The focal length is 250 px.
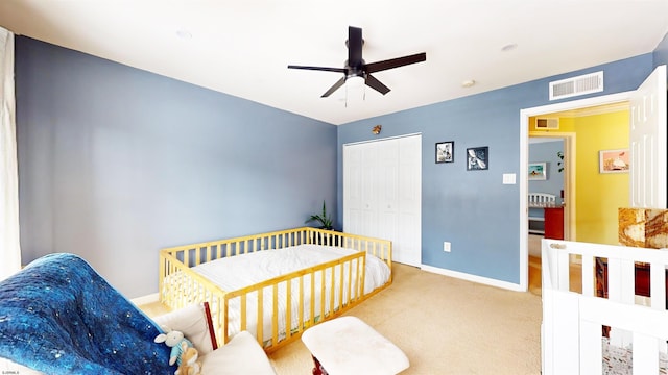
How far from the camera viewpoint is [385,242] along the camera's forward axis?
298 cm

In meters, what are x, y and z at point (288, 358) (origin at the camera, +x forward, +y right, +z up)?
(1.74, -0.32, -1.20)

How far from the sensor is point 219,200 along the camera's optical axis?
3068mm

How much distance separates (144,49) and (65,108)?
2.81 ft

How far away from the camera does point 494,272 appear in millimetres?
3031

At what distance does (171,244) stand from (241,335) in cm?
178

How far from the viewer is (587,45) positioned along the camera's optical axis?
81.0 inches

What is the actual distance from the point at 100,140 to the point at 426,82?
10.9 feet

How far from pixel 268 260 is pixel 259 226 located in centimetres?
75

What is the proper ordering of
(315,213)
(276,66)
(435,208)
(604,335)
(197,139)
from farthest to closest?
(315,213)
(435,208)
(197,139)
(276,66)
(604,335)

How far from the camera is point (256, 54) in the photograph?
2.19 m

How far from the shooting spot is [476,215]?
318 centimetres

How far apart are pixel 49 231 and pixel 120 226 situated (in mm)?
449

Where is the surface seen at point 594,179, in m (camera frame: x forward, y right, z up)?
(3.63, 3.81, 0.11)

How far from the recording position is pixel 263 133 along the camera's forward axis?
3.50m

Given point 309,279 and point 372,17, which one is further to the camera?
point 309,279

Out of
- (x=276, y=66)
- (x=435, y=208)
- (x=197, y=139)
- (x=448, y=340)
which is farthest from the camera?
(x=435, y=208)

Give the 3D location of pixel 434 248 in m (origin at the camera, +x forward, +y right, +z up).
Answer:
(3.52, 1.43, -0.87)

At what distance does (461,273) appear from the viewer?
328 centimetres

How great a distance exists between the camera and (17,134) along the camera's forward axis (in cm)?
192

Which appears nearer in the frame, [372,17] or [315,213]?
[372,17]

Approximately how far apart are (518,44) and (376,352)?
2.53 m

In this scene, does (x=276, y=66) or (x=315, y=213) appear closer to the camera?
(x=276, y=66)
